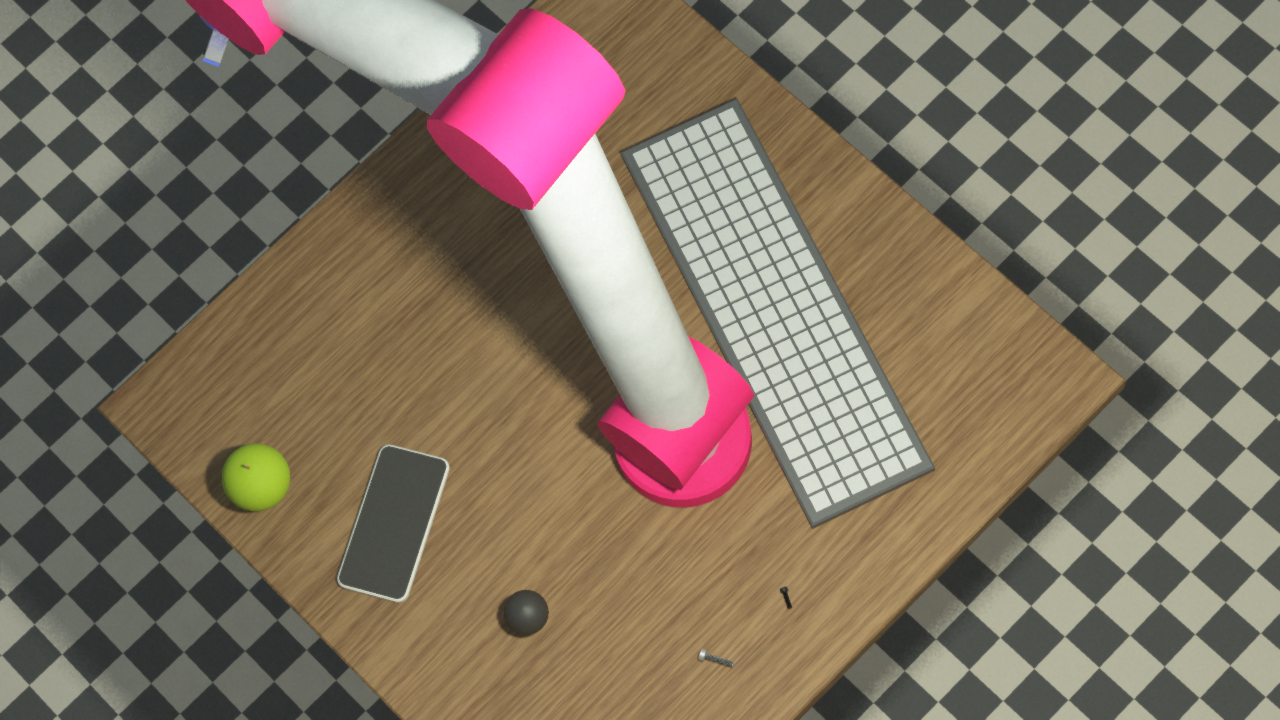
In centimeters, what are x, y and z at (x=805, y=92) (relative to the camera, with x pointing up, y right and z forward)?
(35.6, 22.0, 342.0)

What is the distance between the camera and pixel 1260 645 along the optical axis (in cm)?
311.9

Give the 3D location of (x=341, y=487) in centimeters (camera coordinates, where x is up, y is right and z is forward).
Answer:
(-12.4, -29.0, 249.6)

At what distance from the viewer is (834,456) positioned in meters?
2.443

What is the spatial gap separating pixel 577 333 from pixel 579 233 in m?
0.543

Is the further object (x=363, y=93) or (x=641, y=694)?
(x=363, y=93)

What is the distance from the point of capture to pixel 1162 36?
3.400 meters

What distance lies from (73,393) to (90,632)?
0.325 meters

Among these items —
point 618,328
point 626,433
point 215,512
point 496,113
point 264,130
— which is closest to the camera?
point 496,113

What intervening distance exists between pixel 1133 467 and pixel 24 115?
61.49 inches

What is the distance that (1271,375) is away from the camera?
3231 millimetres

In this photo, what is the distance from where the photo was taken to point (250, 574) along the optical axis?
3265 millimetres

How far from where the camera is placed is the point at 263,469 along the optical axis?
8.028ft

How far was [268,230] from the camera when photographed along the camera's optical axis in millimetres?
3423

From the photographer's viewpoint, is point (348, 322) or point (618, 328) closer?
point (618, 328)

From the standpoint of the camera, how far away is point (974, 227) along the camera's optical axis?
3334 millimetres

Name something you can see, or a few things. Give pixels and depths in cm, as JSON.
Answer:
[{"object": "ball", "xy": [526, 612], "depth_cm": 239.4}, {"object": "phone", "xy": [393, 523], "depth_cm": 247.0}]

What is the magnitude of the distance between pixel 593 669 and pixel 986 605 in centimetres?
88.8
